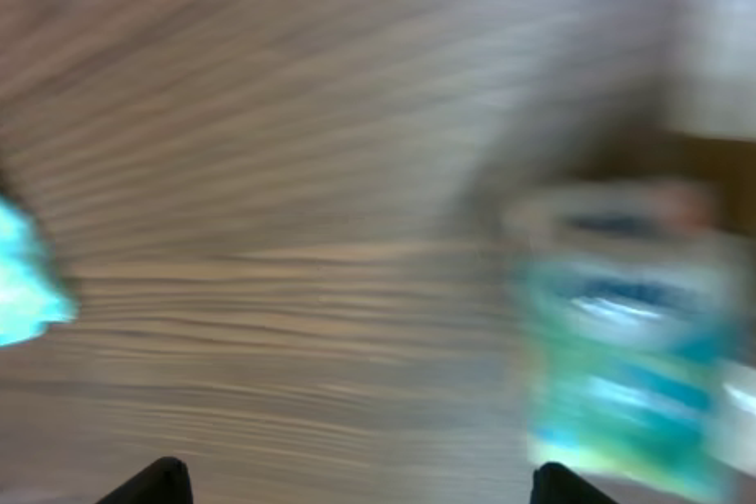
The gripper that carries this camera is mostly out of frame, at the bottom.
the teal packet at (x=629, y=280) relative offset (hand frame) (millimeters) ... right 75, up 11 and forward 67
